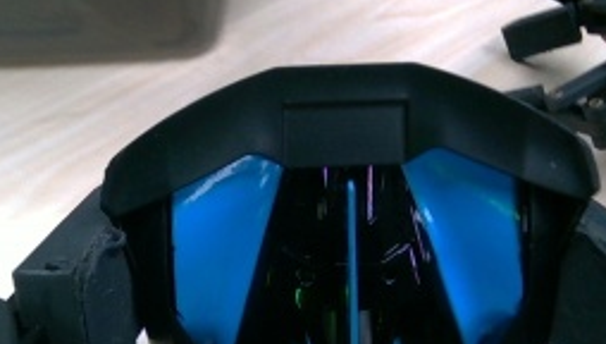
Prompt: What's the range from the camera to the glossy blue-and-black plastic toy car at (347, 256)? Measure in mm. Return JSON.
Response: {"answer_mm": 75}

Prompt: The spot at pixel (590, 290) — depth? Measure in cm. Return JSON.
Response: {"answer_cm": 7.3}

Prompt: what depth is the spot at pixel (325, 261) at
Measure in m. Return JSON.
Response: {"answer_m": 0.076}

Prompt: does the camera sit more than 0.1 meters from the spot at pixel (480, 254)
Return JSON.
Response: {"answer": false}

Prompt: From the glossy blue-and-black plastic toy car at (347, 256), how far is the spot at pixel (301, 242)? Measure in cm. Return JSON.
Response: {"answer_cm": 0.7}

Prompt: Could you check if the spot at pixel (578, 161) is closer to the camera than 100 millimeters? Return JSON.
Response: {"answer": true}

